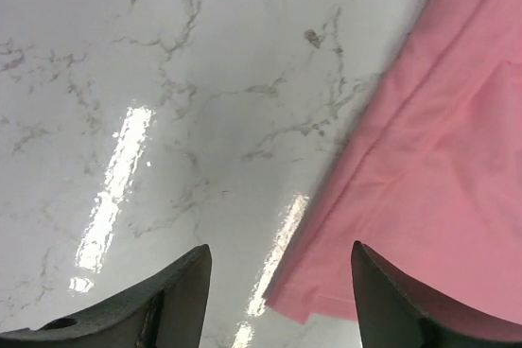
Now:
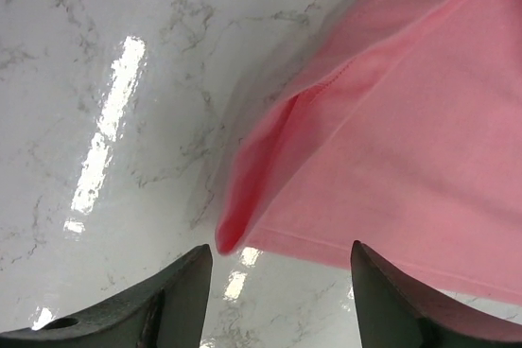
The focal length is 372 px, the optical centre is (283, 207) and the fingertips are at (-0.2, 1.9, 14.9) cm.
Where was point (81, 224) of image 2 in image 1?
[85, 272]
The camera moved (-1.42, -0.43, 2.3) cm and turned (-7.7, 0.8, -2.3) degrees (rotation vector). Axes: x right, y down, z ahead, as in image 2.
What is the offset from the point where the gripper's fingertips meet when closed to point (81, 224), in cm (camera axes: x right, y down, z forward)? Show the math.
Same point in image 1: (85, 272)
Lens distortion: small
With the camera's turn undone = (85, 272) rotated by (7.7, -0.8, 2.3) degrees = (79, 214)
Disparity in y = 214 - 224 = -10 px
Pixels from centre = 214 - 207 = 7 px
Depth = (focal length · move down - pixels from centre · move ahead) / disparity = (372 · (-0.43) - 7 · 2.3) / (-10) = (-159.96 - 16.1) / (-10) = -176.06 / (-10) = 17.6 cm
Right of the camera = (x - centre x) · depth / focal length = (81 - 283) · 17.6 / 372 = -9.6 cm
Down from the camera = (y - centre y) · depth / focal length = (224 - 207) · 17.6 / 372 = 0.8 cm
Offset = (right, down, depth) - fingertips = (-9.6, 0.8, 17.6) - (-0.2, 1.9, 14.9) = (-9.4, -1.1, 2.7) cm
If I closed now, would that point be between the fingertips? no
